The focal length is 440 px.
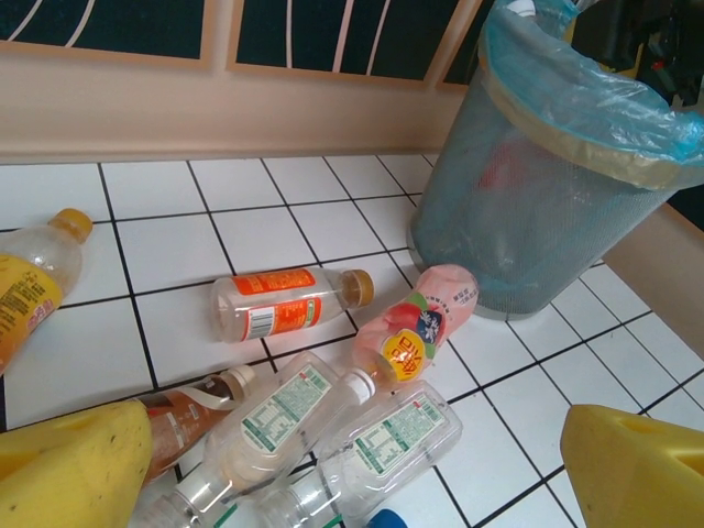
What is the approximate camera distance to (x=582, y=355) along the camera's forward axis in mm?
544

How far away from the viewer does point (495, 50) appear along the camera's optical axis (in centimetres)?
38.8

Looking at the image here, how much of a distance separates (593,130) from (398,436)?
0.280m

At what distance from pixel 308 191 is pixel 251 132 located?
126 millimetres

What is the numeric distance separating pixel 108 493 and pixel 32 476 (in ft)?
0.068

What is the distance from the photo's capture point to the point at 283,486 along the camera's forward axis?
332 millimetres

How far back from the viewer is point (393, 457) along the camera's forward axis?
1.029 feet

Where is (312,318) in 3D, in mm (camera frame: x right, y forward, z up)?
(-34, 405, -48)

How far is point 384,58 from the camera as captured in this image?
62.8cm

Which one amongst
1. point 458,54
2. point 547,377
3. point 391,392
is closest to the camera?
point 391,392

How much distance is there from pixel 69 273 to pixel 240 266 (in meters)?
0.158

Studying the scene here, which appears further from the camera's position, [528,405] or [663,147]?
[528,405]

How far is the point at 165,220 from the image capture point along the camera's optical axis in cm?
47.6

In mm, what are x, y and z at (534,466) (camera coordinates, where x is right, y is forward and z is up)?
(177, 415, -193)

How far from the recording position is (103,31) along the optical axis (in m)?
0.443

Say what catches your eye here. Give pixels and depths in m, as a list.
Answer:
- orange-labelled bottle (285,306): 0.381 m
- yellow bottle (28,290): 0.317 m
- pink bottle (425,323): 0.406 m

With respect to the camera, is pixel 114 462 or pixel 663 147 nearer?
pixel 114 462

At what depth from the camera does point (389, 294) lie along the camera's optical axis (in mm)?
510
